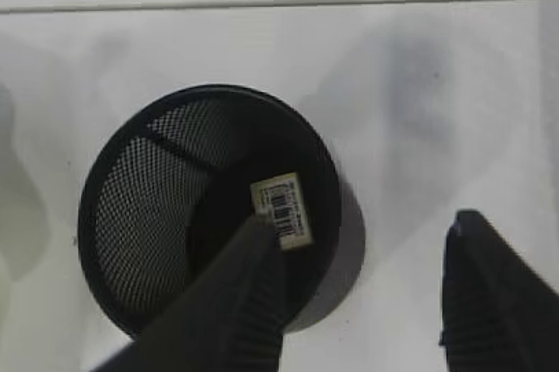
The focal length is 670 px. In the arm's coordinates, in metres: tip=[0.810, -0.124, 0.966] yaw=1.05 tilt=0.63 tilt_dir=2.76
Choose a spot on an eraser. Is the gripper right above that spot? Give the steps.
Eraser: at (282, 206)
Where the gripper would land: (390, 228)
Gap right in the image ≈ -0.046 m
Gap up in the image ≈ 0.009 m
Image right, in the arm's axes = (cos(yaw), sin(yaw)) = (cos(1.05), sin(1.05)) = (0.498, 0.867)
Image up, in the arm's axes = (-sin(yaw), cos(yaw)) = (-0.867, 0.498)
Move = gap right × image right + gap up × image up = -0.046 × (0.498, 0.867) + 0.009 × (-0.867, 0.498) = (-0.031, -0.035) m
Goal = tip + move = (0.810, -0.124) + (-0.031, -0.035) = (0.779, -0.159) m
Length of the move = √((-0.031)² + (-0.035)²) = 0.047 m
Lined up (within 0.02 m)? 0.047 ≥ 0.02, so no
